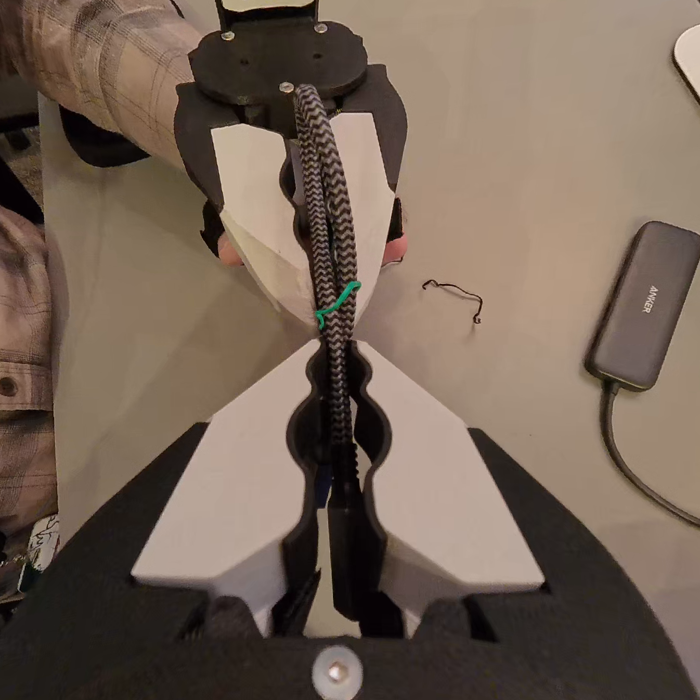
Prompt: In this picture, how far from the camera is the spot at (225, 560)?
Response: 6.2 centimetres.

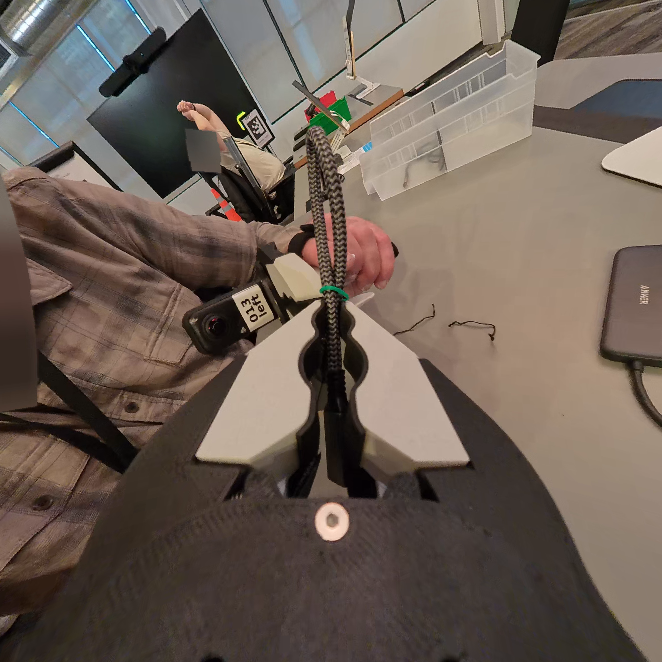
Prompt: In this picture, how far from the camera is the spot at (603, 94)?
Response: 43.6 centimetres.

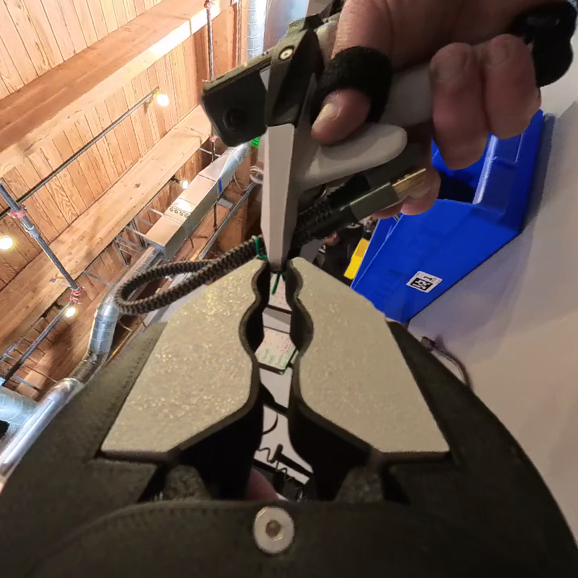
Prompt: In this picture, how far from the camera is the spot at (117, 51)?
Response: 278.1 centimetres.

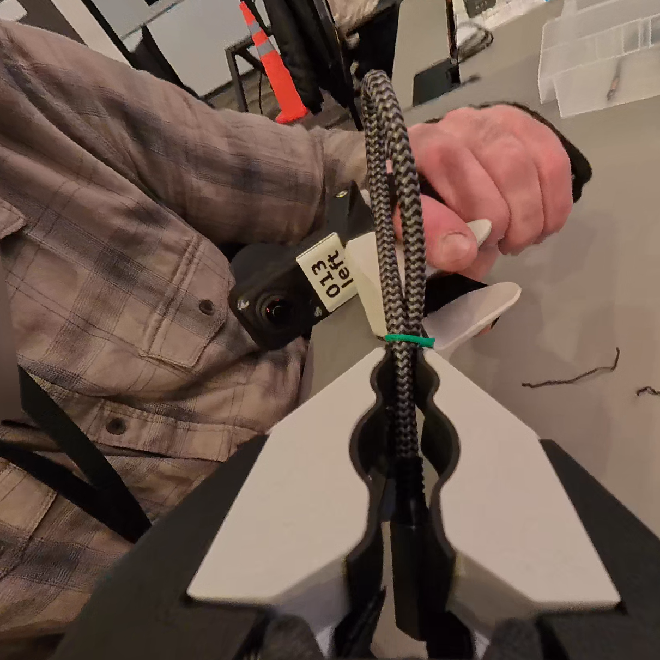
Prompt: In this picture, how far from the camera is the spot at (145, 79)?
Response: 41.9 centimetres.

